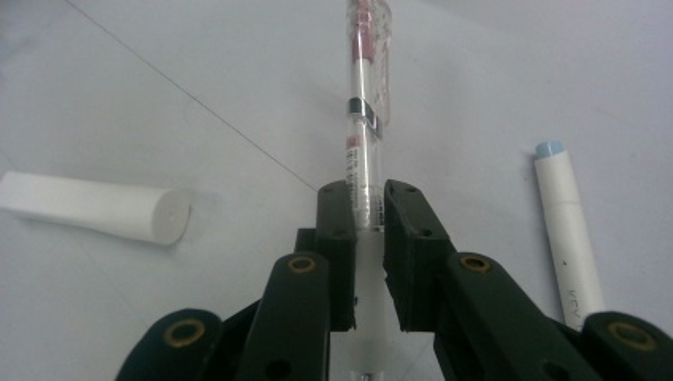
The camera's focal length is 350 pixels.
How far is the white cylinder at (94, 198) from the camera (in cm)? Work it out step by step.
Real size ≈ 2.1 cm
Edge pixels: (91, 229), (96, 181)
Apparent size = √((96 − 91)² + (229 − 181)²) = 48 px
Distance from the camera = focal length × real size / apparent size = 350 × 2.1 / 48 = 15.3 cm
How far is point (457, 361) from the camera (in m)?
0.064
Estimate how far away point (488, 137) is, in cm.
15.9
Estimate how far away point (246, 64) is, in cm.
19.4
